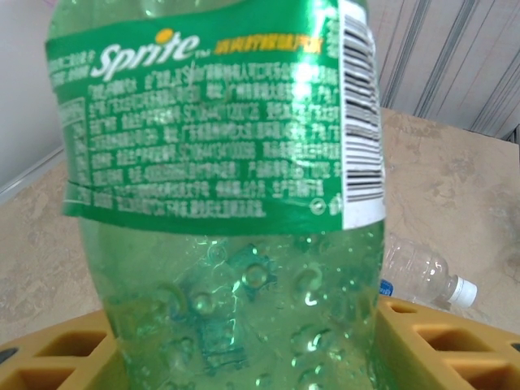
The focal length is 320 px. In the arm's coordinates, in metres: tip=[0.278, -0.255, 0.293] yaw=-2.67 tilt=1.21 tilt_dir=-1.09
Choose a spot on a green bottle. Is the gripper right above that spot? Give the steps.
Green bottle: pixel (221, 121)
Spot straight below the gripper: (259, 308)
Gap right in the image: about -0.006 m
Gap up in the image: about 0.006 m
Image right, in the arm's axes = (cos(yaw), sin(yaw)) = (cos(-2.67), sin(-2.67)) = (-0.891, -0.454)
Image up, in the arm's axes = (-sin(yaw), cos(yaw)) = (0.454, -0.891)
Move = gap right * image right + gap up * image up = -0.006 * (-0.891, -0.454) + 0.006 * (0.454, -0.891) = (0.008, -0.003) m
Goal = tip + move = (0.278, -0.255) + (0.008, -0.003) = (0.286, -0.258) m
Distance to move = sqrt(0.008^2 + (-0.003)^2) = 0.009 m
Lined up (within 0.02 m)? 0.009 < 0.02, so yes
